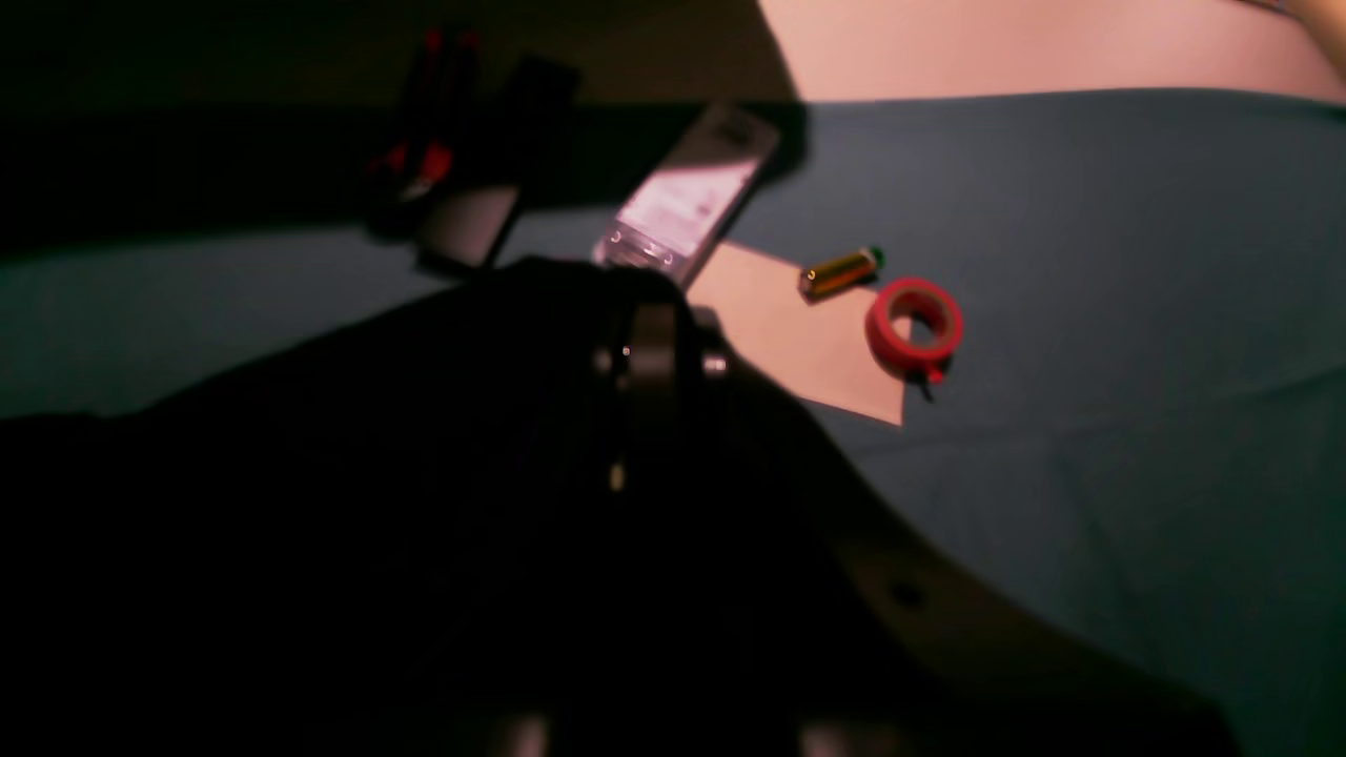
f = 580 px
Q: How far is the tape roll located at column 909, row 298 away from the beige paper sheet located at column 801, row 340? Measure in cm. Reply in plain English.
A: A string stretched from the tape roll located at column 909, row 298 to the beige paper sheet located at column 801, row 340 would measure 6.0 cm.
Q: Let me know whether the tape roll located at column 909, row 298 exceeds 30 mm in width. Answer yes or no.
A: yes
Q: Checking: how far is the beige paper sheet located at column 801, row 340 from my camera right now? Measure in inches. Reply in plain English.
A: Relative to the camera, the beige paper sheet located at column 801, row 340 sits at a depth of 11.4 in.
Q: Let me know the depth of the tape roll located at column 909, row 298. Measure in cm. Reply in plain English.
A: Along the camera's viewing axis, the tape roll located at column 909, row 298 is 29.6 cm out.
